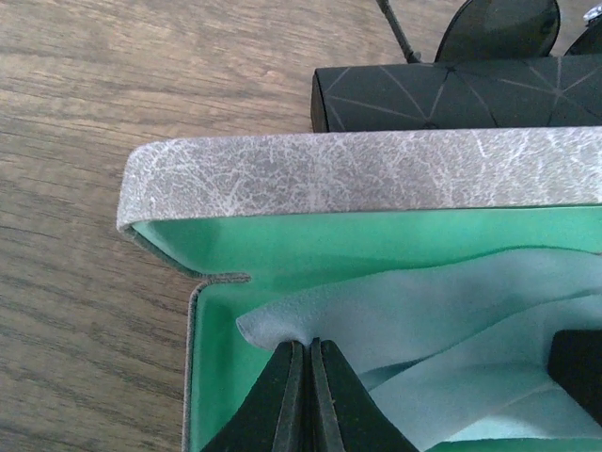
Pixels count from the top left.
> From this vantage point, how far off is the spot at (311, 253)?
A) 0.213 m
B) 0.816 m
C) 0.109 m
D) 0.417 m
C
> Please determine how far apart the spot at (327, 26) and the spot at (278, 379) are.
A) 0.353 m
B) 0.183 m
B
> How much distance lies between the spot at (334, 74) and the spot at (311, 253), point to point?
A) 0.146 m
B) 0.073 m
B
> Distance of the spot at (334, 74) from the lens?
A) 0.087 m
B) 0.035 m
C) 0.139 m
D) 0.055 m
C
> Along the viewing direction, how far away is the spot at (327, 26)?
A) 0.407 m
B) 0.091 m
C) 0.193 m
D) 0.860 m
C
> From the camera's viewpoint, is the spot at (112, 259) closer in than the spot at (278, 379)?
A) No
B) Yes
A
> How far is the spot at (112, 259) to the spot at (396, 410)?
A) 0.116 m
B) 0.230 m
A
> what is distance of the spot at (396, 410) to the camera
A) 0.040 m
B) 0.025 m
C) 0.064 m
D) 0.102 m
D
